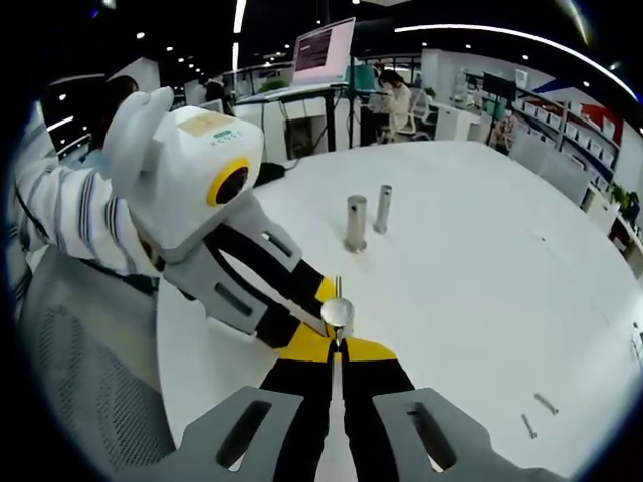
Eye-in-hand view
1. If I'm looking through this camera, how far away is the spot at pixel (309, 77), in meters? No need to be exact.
0.57 m
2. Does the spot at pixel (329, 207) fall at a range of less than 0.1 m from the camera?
no
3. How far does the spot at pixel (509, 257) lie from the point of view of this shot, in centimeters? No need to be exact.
23 cm
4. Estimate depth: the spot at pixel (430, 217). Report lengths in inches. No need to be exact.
12 in
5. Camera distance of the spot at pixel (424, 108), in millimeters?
2575 mm
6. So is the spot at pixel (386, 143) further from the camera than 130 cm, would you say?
yes
